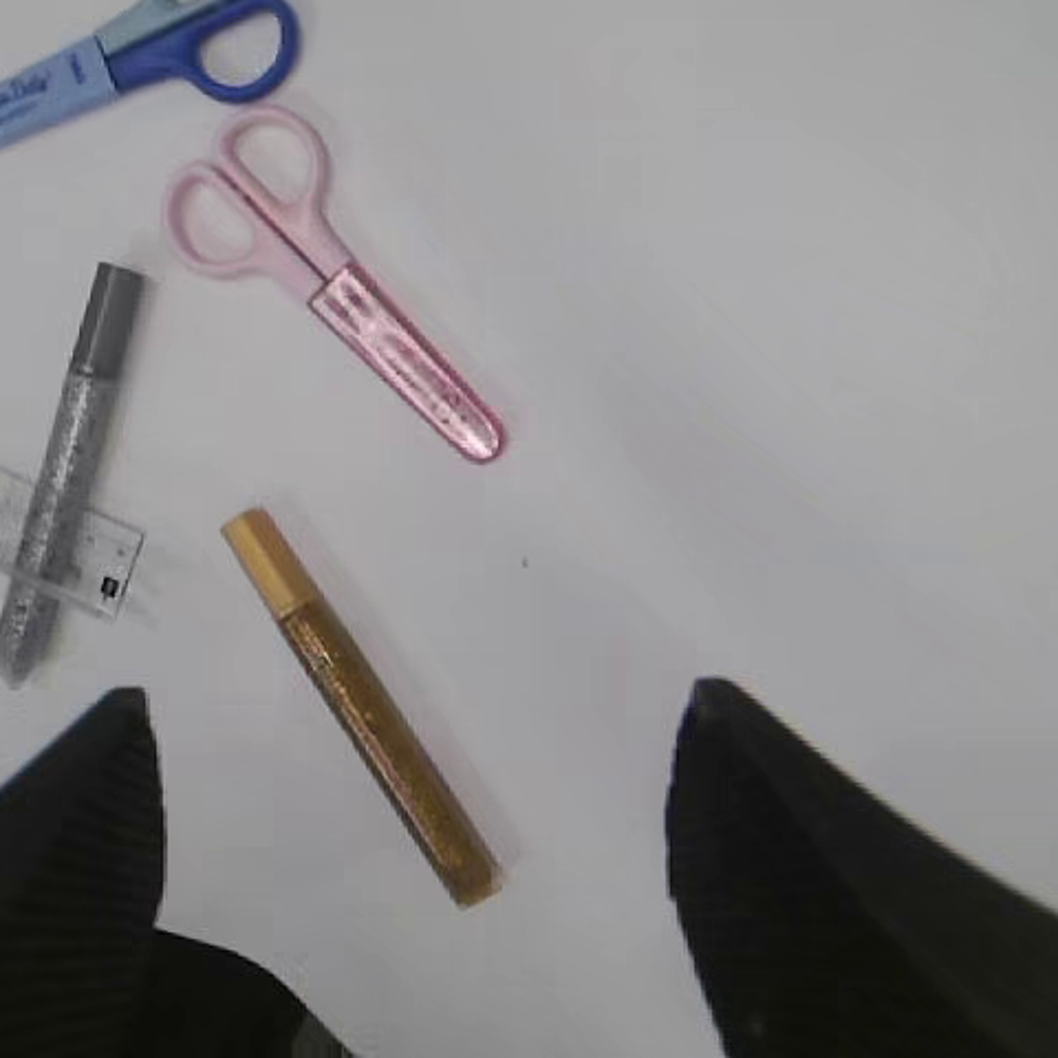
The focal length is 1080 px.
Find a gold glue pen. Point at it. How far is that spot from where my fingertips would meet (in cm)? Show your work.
Where the fingertips would meet: at (409, 713), depth ≈ 12.1 cm
Gold glue pen: at (358, 706), depth ≈ 30.6 cm
Forward = object depth - fingertip depth = 30.6 - 12.1 = 18.5 cm
Right of the fingertips ≈ -1.6 cm
Down from the fingertips ≈ 3.7 cm
Distance = √(forward² + right² + down²) = √(18.5² + (-1.6)² + 3.7²) = 18.9 cm
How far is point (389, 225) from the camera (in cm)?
30.8
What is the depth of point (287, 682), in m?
0.322
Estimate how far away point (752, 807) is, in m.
0.096
